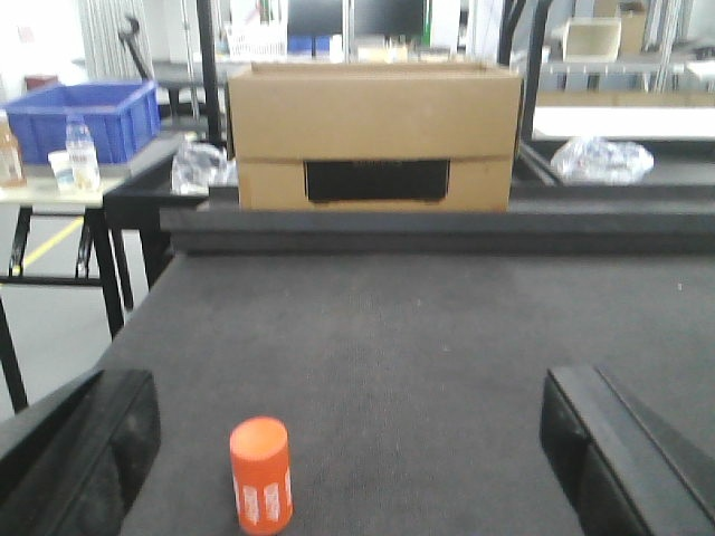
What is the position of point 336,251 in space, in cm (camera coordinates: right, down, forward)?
(-1.3, 1.4, 94.2)

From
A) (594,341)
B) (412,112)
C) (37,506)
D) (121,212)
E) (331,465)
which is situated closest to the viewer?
(37,506)

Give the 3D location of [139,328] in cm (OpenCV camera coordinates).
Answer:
(-27.5, 11.5, 74.3)

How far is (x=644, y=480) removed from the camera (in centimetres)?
7.6

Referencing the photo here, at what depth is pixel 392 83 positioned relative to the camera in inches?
33.63

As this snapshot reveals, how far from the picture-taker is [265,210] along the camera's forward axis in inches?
36.00

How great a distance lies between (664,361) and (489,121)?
428mm

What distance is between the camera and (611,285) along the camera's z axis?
84.3 centimetres

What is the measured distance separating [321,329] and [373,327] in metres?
0.070

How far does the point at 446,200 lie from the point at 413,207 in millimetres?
56

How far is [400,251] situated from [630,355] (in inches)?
15.18

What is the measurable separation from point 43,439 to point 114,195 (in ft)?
4.290

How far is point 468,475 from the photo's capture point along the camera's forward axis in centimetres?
50.8

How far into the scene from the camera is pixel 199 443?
21.39 inches

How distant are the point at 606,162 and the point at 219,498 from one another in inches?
57.60

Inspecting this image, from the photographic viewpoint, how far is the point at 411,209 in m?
0.936

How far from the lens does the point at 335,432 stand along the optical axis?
557 millimetres

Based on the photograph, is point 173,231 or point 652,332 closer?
point 652,332

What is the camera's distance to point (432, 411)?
58.5 cm

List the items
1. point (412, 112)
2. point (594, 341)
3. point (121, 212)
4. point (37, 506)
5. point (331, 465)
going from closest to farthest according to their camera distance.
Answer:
point (37, 506) → point (331, 465) → point (594, 341) → point (412, 112) → point (121, 212)

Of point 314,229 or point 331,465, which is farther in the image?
point 314,229

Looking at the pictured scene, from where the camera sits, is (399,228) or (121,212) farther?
(121,212)

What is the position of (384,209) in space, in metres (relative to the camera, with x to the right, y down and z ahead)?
(0.069, -0.058, 0.933)
